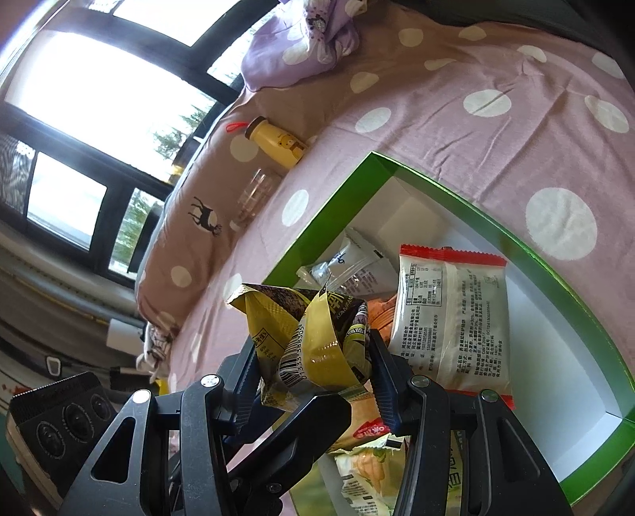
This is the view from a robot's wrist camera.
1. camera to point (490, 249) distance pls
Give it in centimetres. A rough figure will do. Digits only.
15
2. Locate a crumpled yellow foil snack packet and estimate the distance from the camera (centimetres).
(310, 341), 8 centimeters
